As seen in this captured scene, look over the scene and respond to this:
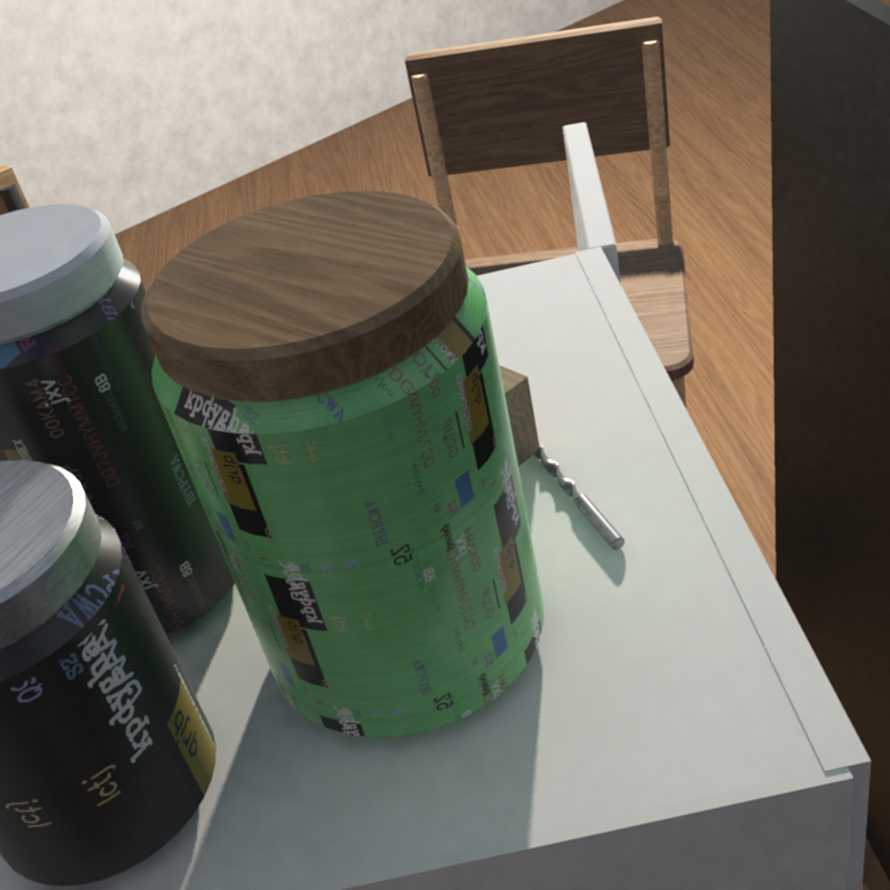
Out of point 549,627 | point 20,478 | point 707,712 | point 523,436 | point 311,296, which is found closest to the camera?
point 311,296

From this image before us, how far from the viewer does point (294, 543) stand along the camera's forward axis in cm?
27.9

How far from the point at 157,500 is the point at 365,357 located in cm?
12.6

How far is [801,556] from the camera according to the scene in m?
1.505

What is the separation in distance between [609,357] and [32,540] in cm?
27.0

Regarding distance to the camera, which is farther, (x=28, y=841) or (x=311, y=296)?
(x=28, y=841)

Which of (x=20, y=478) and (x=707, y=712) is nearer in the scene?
(x=20, y=478)

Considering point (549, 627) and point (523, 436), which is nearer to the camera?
point (549, 627)

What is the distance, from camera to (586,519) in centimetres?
39.0

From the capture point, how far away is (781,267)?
4.297 ft

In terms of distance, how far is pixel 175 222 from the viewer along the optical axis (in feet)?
11.952

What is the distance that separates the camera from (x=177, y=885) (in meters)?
0.304

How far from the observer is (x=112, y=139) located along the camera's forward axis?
11.578 feet

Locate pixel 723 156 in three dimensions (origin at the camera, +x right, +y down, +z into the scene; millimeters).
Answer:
(818, -849, 3277)

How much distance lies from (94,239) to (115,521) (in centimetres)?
8.7

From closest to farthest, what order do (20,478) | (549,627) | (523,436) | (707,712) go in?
(20,478) < (707,712) < (549,627) < (523,436)

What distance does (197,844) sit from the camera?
313 mm

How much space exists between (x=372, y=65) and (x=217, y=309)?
3.968 m

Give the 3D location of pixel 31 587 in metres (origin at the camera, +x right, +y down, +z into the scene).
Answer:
(-0.094, 0.033, 0.254)

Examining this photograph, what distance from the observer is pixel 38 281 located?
0.995 feet

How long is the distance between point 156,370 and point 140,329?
0.050 meters

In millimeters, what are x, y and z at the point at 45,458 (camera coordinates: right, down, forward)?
(-117, 4, 328)

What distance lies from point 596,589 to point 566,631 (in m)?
0.020
